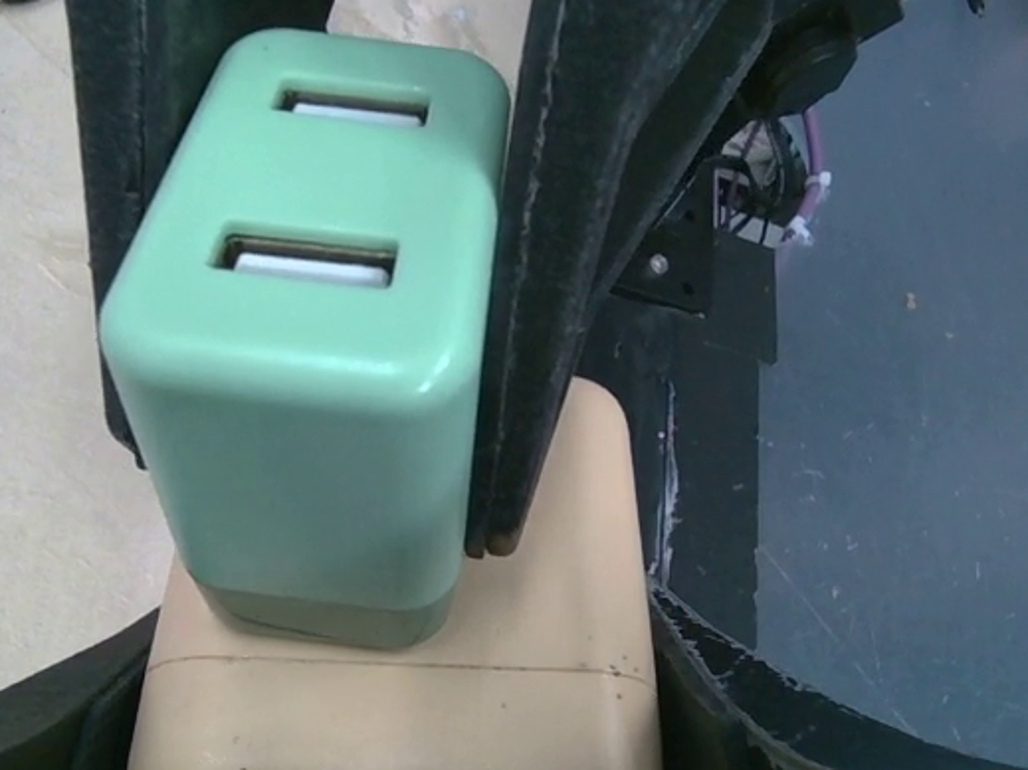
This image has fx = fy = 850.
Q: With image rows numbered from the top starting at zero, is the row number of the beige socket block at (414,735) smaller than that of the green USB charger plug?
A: no
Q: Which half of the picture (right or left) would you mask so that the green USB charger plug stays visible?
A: right
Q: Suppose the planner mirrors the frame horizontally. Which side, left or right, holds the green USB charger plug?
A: right
